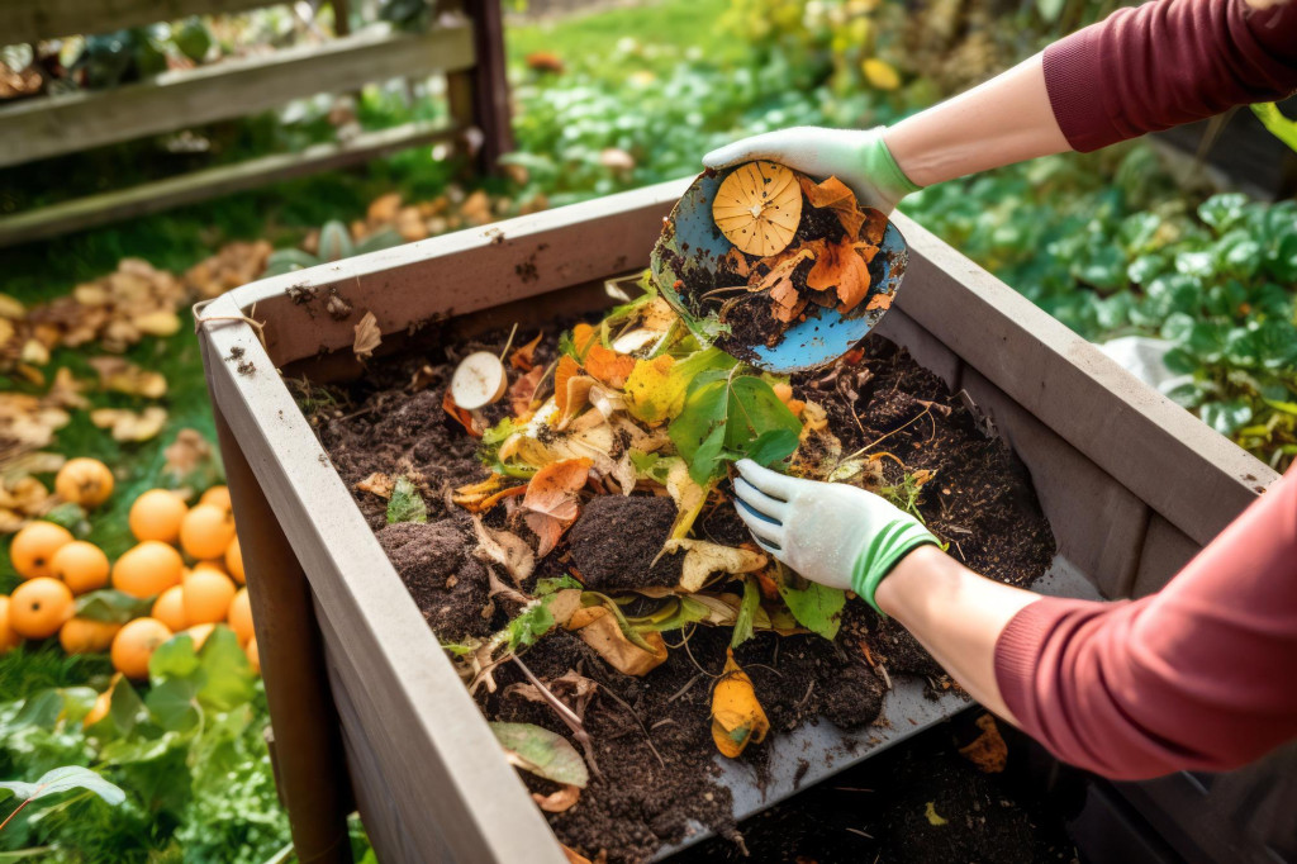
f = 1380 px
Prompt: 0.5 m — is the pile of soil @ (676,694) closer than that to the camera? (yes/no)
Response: no

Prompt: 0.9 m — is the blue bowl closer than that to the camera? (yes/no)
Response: no

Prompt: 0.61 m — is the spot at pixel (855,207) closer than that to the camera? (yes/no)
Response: no

